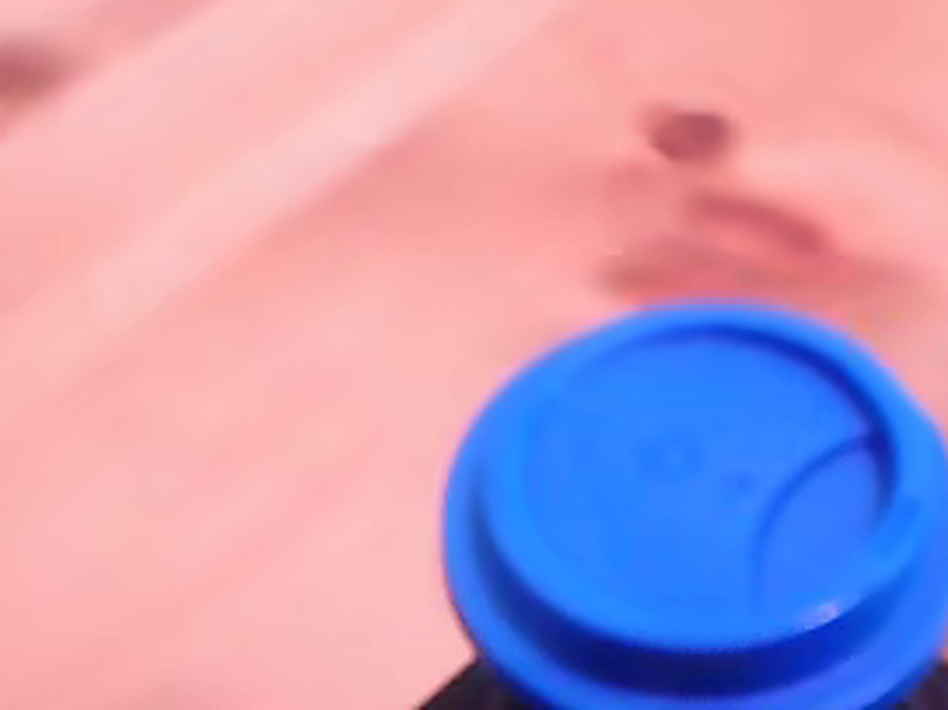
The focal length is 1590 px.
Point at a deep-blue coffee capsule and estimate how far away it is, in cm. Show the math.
Location: (708, 564)
Endpoints: (521, 699), (944, 438)
Apparent size = √((944 - 521)² + (699 - 438)²) = 497 px
True size ≈ 3.2 cm
Depth = focal length · true size / apparent size = 1590 · 3.2 / 497 = 10.2 cm
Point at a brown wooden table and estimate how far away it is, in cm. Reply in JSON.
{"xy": [208, 344], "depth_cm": 23.1}
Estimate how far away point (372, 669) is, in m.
0.202
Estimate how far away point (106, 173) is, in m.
0.249
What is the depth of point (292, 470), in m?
0.219
